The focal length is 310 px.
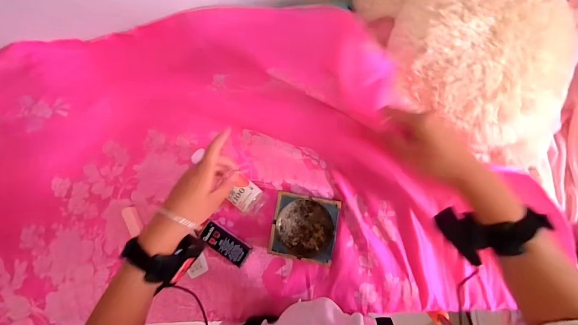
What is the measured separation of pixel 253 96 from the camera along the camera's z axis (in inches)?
28.08

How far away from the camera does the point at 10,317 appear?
0.771 metres

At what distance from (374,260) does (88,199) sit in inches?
27.92

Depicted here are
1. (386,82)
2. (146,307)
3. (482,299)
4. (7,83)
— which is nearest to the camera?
(146,307)

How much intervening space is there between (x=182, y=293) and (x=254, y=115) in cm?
44.4

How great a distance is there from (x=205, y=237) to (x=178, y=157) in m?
0.207

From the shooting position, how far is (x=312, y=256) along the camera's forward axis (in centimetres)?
67.5

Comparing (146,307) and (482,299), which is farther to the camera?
(482,299)

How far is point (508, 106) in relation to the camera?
1.459ft

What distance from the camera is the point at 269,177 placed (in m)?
0.717

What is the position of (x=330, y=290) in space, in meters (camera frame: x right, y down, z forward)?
(0.091, 0.279, 0.672)

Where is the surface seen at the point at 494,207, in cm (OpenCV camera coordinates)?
(21.7, 4.8, 32.5)

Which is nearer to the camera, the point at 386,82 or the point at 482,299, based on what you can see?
the point at 386,82

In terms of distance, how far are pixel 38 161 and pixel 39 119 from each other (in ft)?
0.351

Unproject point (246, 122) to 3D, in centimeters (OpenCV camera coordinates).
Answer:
(-10.0, -9.5, 72.9)

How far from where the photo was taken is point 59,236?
0.783 meters

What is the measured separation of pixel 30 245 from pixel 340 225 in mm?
790

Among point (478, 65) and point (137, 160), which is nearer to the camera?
point (478, 65)

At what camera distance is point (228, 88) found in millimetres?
721

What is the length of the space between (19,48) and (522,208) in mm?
1062

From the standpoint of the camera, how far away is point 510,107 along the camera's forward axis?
1.461 feet

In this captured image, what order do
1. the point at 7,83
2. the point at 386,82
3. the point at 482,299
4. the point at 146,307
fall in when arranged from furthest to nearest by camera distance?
the point at 7,83 → the point at 482,299 → the point at 386,82 → the point at 146,307

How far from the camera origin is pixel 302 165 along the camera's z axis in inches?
27.90
